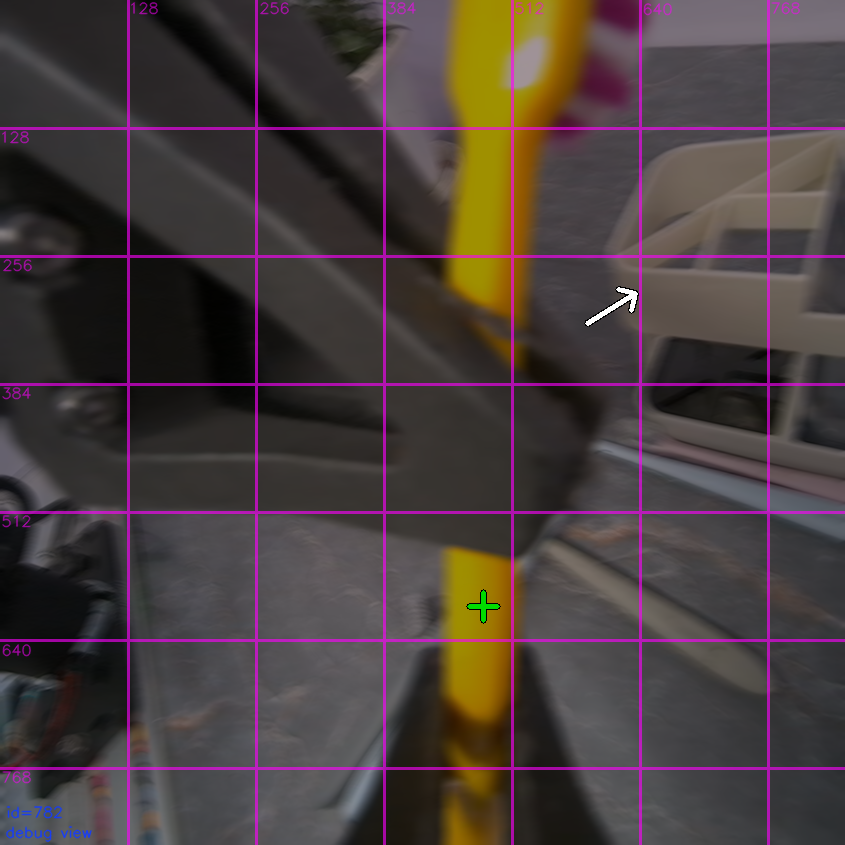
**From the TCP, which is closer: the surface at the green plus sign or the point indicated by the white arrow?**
the surface at the green plus sign

